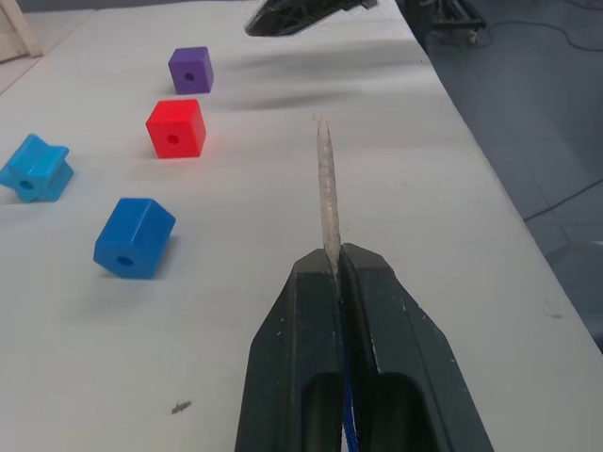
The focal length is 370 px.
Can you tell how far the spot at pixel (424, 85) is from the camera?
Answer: 30.4 centimetres
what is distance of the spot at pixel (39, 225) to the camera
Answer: 21.2 centimetres
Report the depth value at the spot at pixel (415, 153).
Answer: 24.0 centimetres
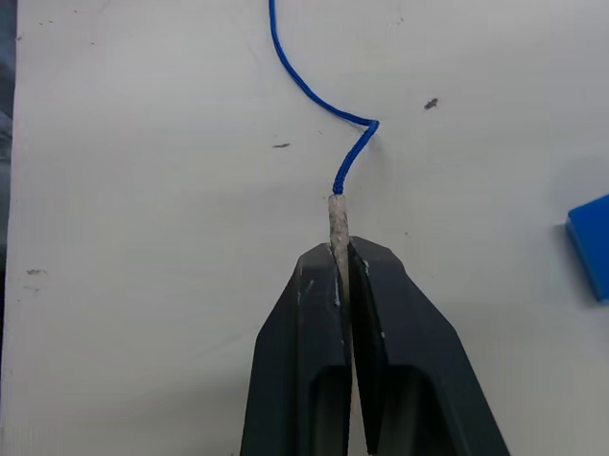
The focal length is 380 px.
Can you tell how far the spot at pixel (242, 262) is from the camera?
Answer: 12.7 centimetres
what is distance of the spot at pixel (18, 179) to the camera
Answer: 14.3 centimetres
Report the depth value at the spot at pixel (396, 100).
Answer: 15.1 centimetres
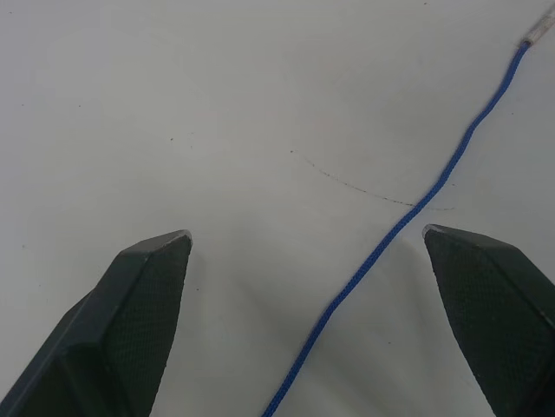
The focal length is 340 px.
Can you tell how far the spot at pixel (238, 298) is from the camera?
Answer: 12.1 centimetres
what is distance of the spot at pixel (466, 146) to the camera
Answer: 13.1 centimetres
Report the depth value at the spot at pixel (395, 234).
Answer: 12.4 centimetres
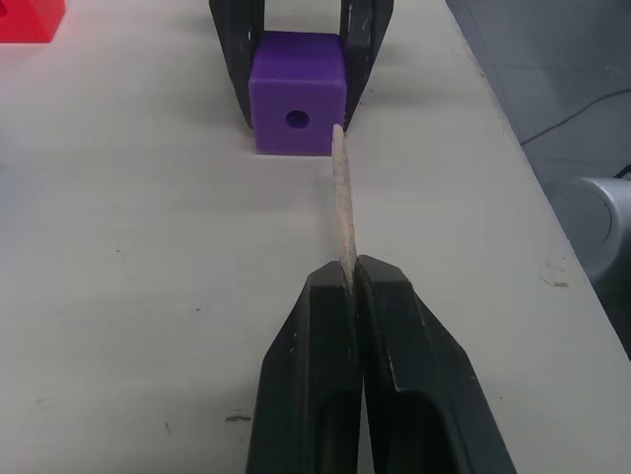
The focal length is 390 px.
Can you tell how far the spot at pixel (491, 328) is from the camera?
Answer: 10.3 centimetres
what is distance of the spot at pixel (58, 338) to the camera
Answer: 9.6 centimetres
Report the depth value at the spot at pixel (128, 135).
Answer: 13.6 centimetres
